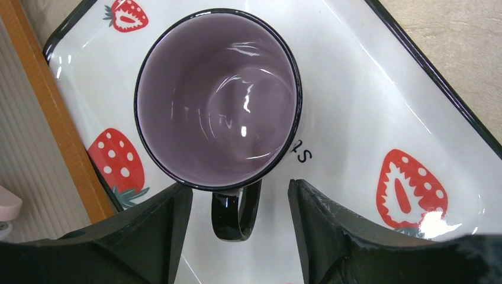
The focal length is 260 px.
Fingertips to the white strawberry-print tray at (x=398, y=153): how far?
about 11.8 centimetres
